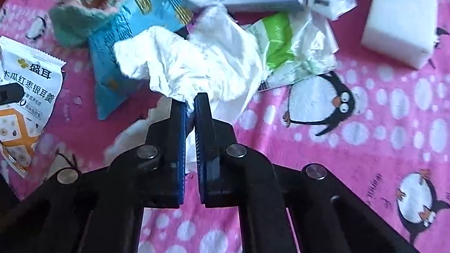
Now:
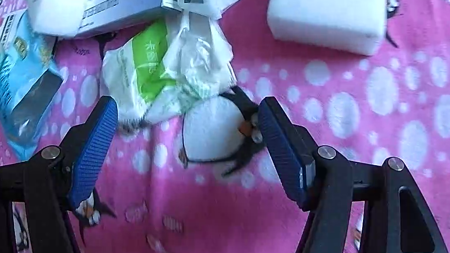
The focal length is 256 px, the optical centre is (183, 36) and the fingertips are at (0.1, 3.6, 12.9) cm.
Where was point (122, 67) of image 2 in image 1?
[255, 39]
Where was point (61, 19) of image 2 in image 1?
out of view
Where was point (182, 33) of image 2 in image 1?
[308, 24]
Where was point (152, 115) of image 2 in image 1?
[274, 80]
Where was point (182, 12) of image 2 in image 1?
[304, 10]
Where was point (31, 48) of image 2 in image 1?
[159, 6]
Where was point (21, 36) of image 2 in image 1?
out of view
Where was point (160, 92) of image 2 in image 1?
[282, 63]
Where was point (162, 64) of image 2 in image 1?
[290, 43]
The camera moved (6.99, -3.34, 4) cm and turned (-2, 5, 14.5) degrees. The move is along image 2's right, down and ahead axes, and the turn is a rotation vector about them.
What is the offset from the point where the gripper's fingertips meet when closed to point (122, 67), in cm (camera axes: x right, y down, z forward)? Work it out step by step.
Match in image 1: (255, 39)
Lens distortion: small
Without the rotation = (255, 39) rotated by (2, -5, -14.5) degrees = (229, 15)
Shift in x = 229 - 122 = 107 px
Pixels from centre = 229 - 183 = 46 px
Depth = (focal length · move right - pixels from centre · move ahead) / shift = (256 · 6.99 - 46 · 4) / 107 = (1789.44 - 184) / 107 = 1605.44 / 107 = 15.0 cm
Right of the camera ≈ -3.7 cm
Down from the camera ≈ 1.9 cm
From the fingertips = (right, down, depth) - fingertips = (-3.7, 1.9, 15.0) - (0.1, 3.6, 12.9) = (-3.8, -1.7, 2.1) cm
Between the fingers? no
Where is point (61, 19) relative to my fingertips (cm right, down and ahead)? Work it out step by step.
Match in image 1: out of view, so can't triangulate
Estimated depth ≈ 16.3 cm
Right of the camera ≈ -8.4 cm
Down from the camera ≈ -1.2 cm
From the fingertips = (right, down, depth) - fingertips = (-8.4, -1.2, 16.3) - (0.1, 3.6, 12.9) = (-8.5, -4.8, 3.4) cm
Between the fingers? no
